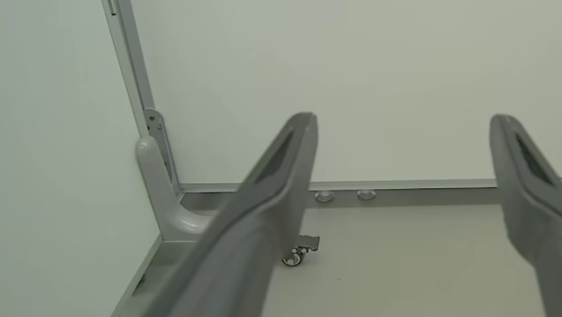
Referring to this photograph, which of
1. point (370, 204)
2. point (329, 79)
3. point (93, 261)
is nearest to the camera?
point (93, 261)

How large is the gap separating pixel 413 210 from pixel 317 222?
0.191m

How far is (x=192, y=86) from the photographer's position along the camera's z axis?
0.759 metres

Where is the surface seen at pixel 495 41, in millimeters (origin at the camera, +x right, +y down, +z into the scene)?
(342, -188, 628)

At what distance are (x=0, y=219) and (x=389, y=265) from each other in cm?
53.5

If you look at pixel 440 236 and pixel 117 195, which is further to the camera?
pixel 440 236

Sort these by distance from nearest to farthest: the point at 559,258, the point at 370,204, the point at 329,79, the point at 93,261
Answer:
the point at 559,258 < the point at 93,261 < the point at 329,79 < the point at 370,204

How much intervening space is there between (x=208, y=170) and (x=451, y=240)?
0.463m

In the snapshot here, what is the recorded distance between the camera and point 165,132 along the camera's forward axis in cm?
81.4

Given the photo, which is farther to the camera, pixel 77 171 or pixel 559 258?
pixel 77 171

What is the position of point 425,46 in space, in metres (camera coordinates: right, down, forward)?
(0.230, -0.180, 0.653)

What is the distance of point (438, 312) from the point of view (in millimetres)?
654

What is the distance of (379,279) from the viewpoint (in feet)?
2.384

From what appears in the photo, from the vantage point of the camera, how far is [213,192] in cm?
89.0

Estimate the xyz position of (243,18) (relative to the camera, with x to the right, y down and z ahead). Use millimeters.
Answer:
(-58, -216, 681)

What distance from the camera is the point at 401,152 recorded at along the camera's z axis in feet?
2.523

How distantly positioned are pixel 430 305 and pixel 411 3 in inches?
18.70

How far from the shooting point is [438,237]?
77.4 centimetres

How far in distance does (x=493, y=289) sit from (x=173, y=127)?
0.605 meters

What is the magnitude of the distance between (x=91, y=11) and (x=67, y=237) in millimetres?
260

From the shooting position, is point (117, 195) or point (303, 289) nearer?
point (117, 195)

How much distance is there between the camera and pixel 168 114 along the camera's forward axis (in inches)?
31.33

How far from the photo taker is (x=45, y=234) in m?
0.518
